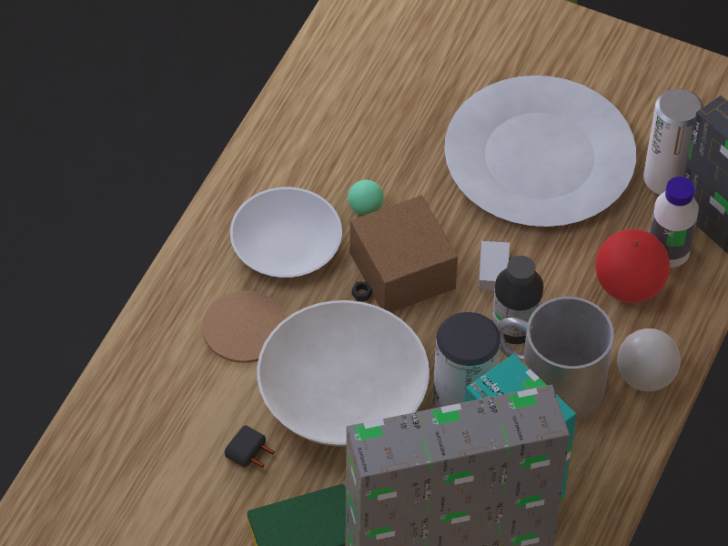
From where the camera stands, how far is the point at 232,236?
8.989 feet

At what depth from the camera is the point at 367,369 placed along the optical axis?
2.66 m

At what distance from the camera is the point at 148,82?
4063 millimetres

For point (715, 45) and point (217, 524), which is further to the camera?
point (715, 45)

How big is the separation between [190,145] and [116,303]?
326mm

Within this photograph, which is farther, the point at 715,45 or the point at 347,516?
the point at 715,45

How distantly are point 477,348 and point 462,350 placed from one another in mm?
15

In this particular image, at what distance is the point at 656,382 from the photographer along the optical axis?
261.6 cm

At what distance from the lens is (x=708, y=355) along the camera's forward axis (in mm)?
2684

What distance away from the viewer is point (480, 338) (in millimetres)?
2546

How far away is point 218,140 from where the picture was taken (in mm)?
3995

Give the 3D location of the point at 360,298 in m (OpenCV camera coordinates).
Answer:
(-0.003, 0.027, 2.715)

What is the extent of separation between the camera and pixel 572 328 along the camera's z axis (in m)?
2.64

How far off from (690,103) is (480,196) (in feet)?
0.84

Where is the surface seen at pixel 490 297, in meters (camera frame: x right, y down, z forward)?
(0.139, 0.026, 2.725)

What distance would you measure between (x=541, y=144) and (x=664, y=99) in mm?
184
